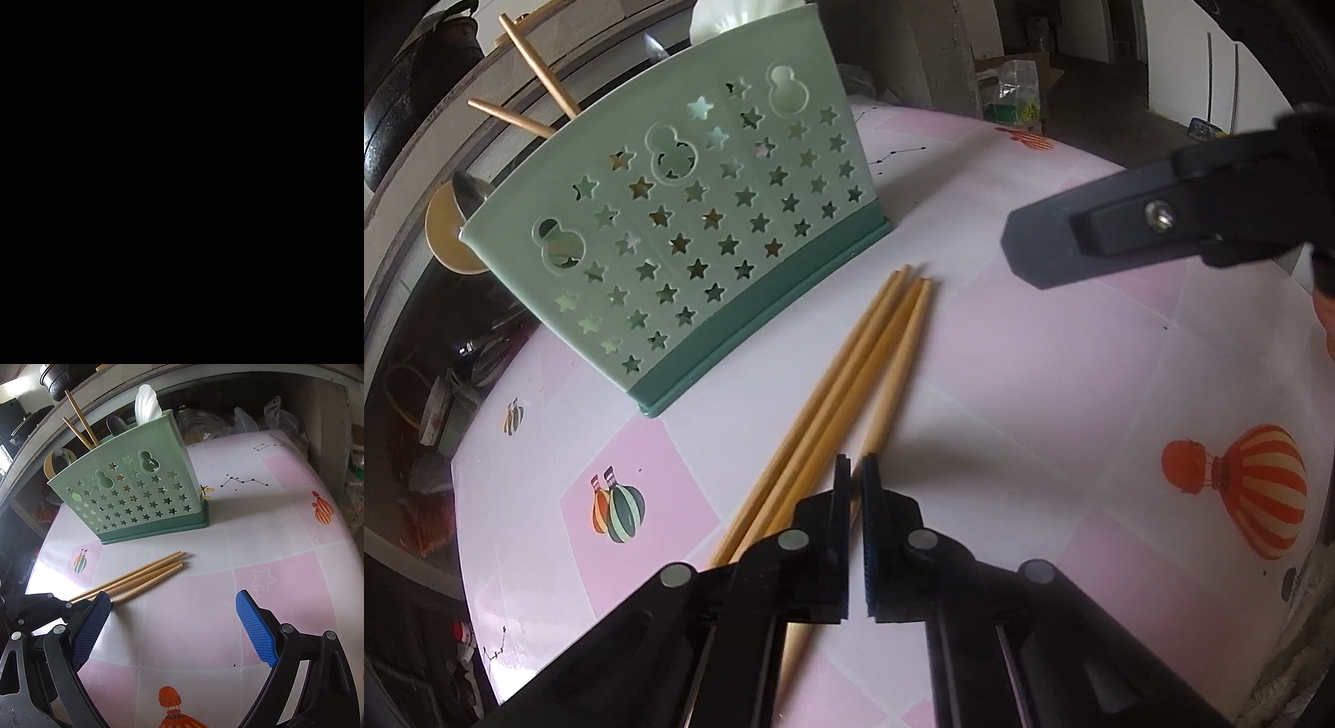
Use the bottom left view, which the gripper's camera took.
depth at the green holder at <131, 498>: 19.3 cm
depth at the spot at pixel <58, 492>: 18.2 cm
the spot at pixel <264, 644>-the spot at pixel <217, 552> closer to camera: the spot at pixel <264, 644>
camera distance the spot at pixel <234, 494> minus the spot at pixel <153, 675>: 10.7 cm
the spot at pixel <231, 586> compared to the spot at pixel <289, 483>, nearer: the spot at pixel <231, 586>
